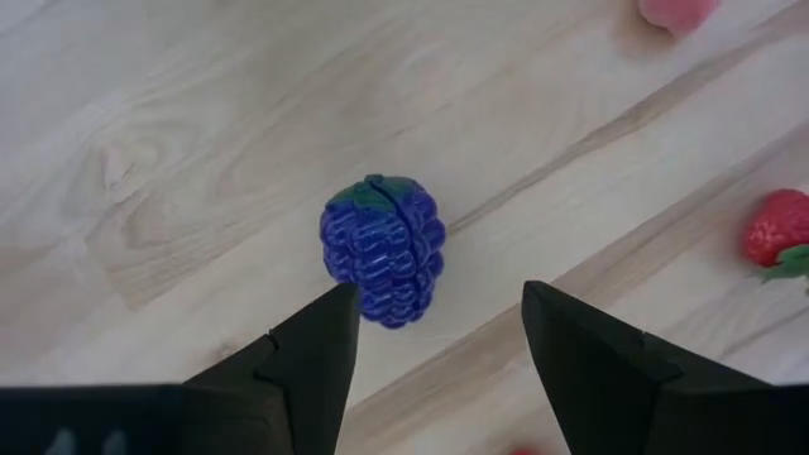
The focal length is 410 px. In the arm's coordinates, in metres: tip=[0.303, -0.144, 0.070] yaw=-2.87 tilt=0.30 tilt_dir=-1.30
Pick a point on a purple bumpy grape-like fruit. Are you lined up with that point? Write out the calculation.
Purple bumpy grape-like fruit: pixel (383, 233)
Going straight down, the gripper lands at: (434, 274)
Gap right in the image ≈ -0.019 m
Gap up in the image ≈ 0.017 m
Image right, in the arm's axes = (cos(yaw), sin(yaw)) = (cos(-2.87), sin(-2.87)) = (-0.963, -0.268)
Image up, in the arm's axes = (-sin(yaw), cos(yaw)) = (0.268, -0.963)
Move = gap right × image right + gap up × image up = -0.019 × (-0.963, -0.268) + 0.017 × (0.268, -0.963) = (0.023, -0.011) m
Goal = tip + move = (0.303, -0.144) + (0.023, -0.011) = (0.326, -0.155) m
Distance to move = √(0.023² + (-0.011)²) = 0.025 m
Lined up (within 0.02 m)? 0.025 ≥ 0.02, so no
